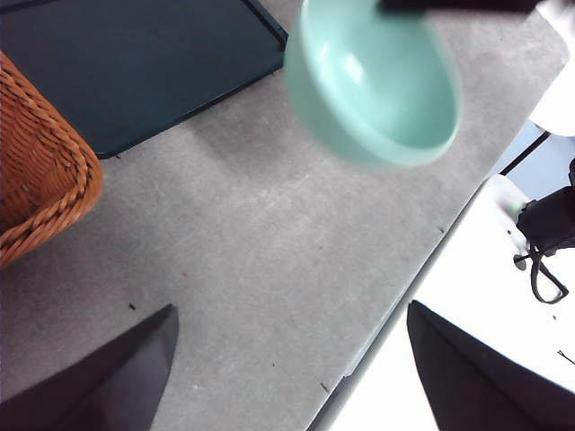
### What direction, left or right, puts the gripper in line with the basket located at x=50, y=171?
left

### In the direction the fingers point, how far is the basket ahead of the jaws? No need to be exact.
15 cm

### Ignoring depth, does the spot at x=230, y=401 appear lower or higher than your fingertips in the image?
lower

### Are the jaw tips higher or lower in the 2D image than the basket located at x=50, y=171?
lower

